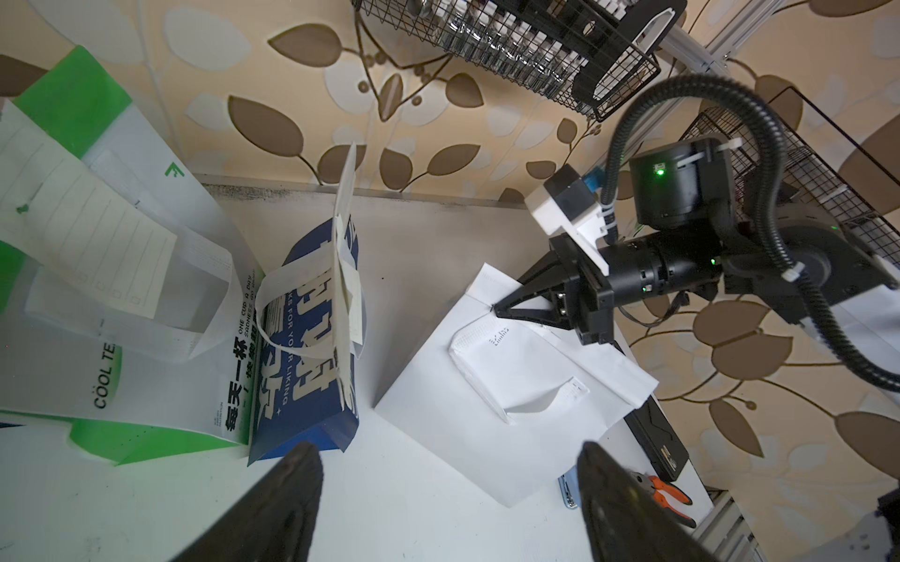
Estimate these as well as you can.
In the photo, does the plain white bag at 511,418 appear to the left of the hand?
no
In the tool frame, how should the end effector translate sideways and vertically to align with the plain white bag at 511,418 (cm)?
right by 6.6 centimetres, down by 18.4 centimetres
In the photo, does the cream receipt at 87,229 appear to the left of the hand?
yes
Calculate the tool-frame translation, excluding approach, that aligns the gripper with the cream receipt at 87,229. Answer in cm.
left by 22.1 centimetres, up by 2.7 centimetres
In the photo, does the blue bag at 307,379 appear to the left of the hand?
yes
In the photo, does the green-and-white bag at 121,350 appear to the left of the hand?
yes
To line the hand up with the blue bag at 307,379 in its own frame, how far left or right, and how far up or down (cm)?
left by 12.3 centimetres, down by 10.8 centimetres
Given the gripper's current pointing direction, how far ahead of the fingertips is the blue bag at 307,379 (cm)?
14.6 centimetres
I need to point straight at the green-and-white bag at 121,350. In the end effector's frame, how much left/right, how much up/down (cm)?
left by 20.9 centimetres, down by 4.0 centimetres
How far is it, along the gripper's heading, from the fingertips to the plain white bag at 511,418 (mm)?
172 millimetres
